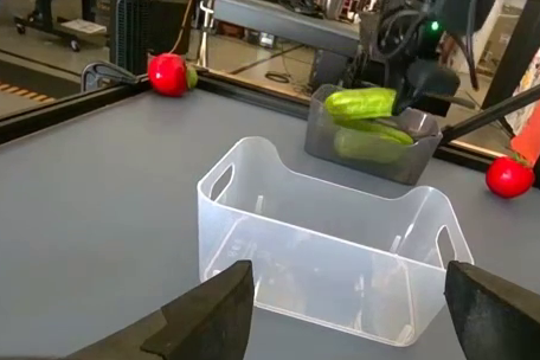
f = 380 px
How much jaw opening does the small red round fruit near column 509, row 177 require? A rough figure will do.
3 inches

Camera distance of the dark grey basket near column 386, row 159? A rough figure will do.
22 inches

